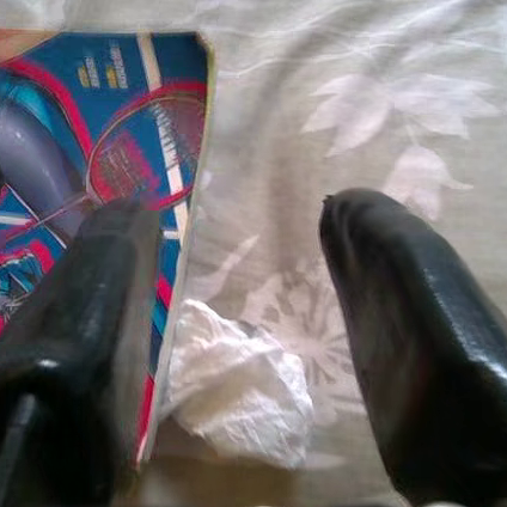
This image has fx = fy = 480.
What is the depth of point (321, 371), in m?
0.161
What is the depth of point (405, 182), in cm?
18.4
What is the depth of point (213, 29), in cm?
20.7
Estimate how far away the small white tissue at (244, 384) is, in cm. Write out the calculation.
Physical size ≈ 4.5 cm
Opposite edges: (168, 370), (309, 397)
Apparent size = sqrt((309 - 168)^2 + (397 - 370)^2) = 144 px
Depth = focal length * physical size / apparent size = 480 * 4.5 / 144 = 15.0 cm
